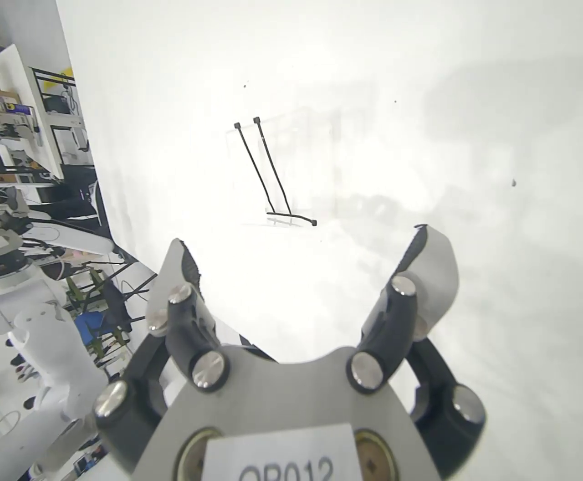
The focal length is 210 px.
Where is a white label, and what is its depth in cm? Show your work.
Position in the image: (322, 453)
Endpoints: (206, 452), (356, 452)
Size in the image = 356 − 206 = 150 px
Physical size ≈ 3.1 cm
Depth = focal length × physical size ÷ size in the image = 210 × 3.1 ÷ 150 = 4.3 cm
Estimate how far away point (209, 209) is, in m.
0.310
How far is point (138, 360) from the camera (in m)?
0.073
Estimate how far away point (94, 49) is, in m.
0.378
